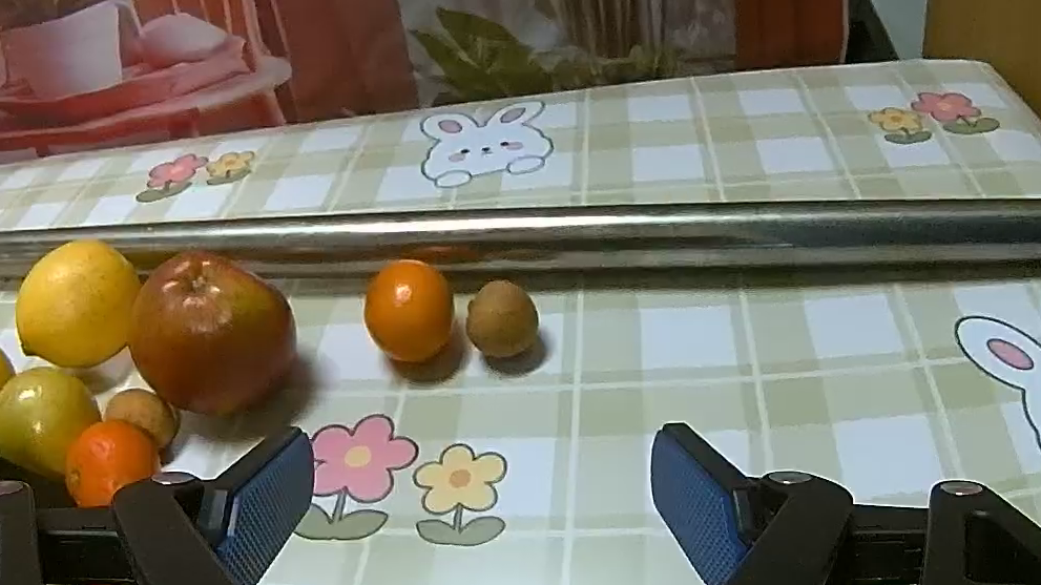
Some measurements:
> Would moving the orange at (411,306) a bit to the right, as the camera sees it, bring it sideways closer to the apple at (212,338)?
no
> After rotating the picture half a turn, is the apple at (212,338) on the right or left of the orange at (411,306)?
right
